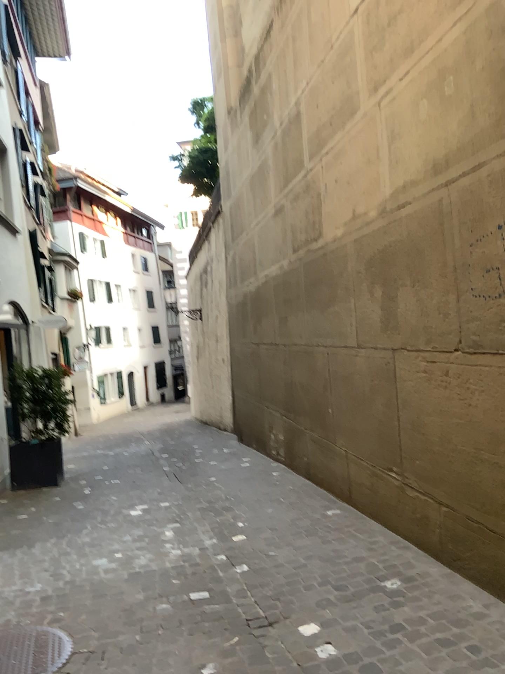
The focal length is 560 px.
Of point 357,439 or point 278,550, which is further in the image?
point 357,439

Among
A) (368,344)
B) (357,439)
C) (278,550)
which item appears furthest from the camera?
(357,439)

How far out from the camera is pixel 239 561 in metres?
3.78

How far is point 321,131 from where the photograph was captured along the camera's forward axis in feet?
16.0

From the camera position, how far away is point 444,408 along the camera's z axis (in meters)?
3.18

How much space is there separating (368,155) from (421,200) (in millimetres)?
840

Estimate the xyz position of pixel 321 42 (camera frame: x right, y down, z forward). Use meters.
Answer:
(0.59, -2.42, 4.72)

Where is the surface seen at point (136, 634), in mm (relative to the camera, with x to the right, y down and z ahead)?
(-589, 1565, 2873)

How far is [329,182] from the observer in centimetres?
478

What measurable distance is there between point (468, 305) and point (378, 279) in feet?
3.63

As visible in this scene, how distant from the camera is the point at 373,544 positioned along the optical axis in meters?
3.76

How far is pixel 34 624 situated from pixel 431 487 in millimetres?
2417

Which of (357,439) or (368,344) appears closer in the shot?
(368,344)

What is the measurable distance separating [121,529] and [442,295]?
3271mm

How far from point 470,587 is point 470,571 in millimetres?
99

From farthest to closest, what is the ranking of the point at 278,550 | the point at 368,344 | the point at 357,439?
the point at 357,439 → the point at 368,344 → the point at 278,550

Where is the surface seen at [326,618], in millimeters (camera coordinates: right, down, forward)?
(378, 1459, 2824)

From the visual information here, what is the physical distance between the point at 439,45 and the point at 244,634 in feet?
10.4

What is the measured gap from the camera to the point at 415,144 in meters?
3.27

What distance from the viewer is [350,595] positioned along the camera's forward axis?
305 cm

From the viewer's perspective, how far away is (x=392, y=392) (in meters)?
3.86

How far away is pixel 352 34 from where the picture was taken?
4.04 m
